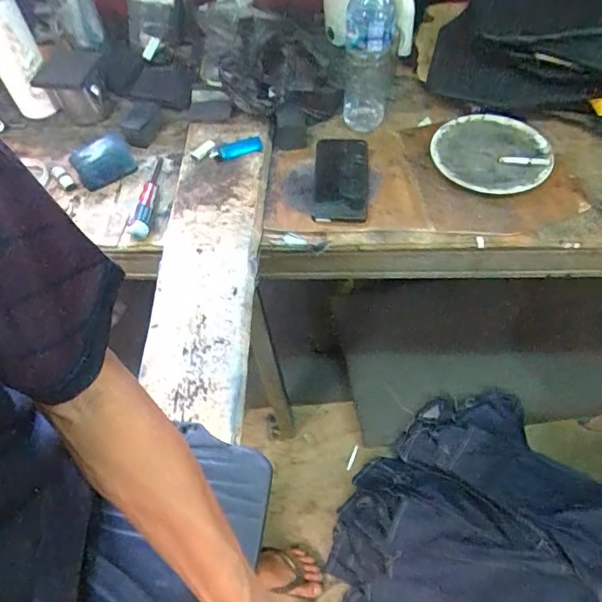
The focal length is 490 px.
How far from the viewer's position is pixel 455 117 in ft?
2.570

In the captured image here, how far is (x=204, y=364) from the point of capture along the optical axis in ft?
1.883

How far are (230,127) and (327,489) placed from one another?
91.9cm

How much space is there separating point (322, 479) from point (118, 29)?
1091mm

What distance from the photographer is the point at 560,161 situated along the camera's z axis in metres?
0.739

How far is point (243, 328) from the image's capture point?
0.600 meters

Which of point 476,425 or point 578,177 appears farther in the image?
point 476,425

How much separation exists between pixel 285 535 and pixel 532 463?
0.625 m

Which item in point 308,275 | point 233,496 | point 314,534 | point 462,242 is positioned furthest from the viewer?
point 314,534

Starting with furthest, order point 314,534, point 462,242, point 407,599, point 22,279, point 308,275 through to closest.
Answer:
1. point 314,534
2. point 407,599
3. point 308,275
4. point 462,242
5. point 22,279

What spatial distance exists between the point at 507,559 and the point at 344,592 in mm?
388

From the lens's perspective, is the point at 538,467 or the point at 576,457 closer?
the point at 538,467

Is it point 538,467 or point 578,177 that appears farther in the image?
point 538,467

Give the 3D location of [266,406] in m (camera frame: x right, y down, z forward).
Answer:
(-0.094, 0.294, 1.350)

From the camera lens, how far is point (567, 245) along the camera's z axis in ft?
2.206

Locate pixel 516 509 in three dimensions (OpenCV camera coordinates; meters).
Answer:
(0.474, 0.461, 1.057)

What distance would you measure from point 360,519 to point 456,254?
78.7cm

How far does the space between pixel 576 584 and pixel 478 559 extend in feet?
0.614

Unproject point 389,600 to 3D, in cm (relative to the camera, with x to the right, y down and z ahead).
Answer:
(20.3, 68.6, 108.2)

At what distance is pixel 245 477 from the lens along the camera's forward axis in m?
0.488

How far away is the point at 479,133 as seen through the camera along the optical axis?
77.0 centimetres

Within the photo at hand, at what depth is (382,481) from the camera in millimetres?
1233

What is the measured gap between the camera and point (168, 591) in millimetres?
432
